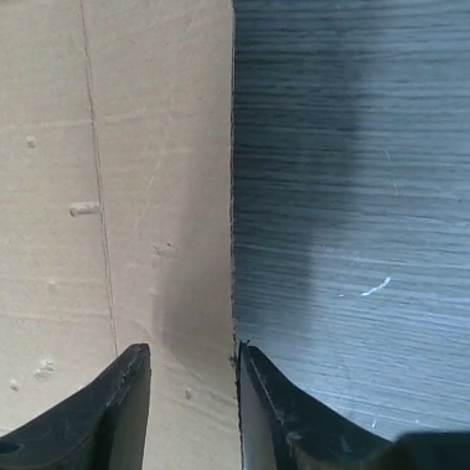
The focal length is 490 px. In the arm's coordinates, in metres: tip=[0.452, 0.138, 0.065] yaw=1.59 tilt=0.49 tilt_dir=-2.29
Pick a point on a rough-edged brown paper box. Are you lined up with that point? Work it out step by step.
Rough-edged brown paper box: pixel (20, 146)
Going straight down, the gripper lands at: (194, 342)
Error right in the picture ≈ -0.074 m
Error up in the picture ≈ 0.047 m
Picture right, in the arm's axes = (cos(yaw), sin(yaw)) = (cos(1.59), sin(1.59)) = (-0.019, 1.000)
Picture up, in the arm's axes = (-sin(yaw), cos(yaw)) = (-1.000, -0.019)
Move = error right × picture right + error up × picture up = -0.074 × (-0.019, 1.000) + 0.047 × (-1.000, -0.019) = (-0.046, -0.075) m
Goal = tip + move = (0.452, 0.138) + (-0.046, -0.075) = (0.406, 0.063) m
Distance to move = √((-0.046)² + (-0.075)²) = 0.088 m
Lined up (within 0.02 m)? 0.088 ≥ 0.02, so no
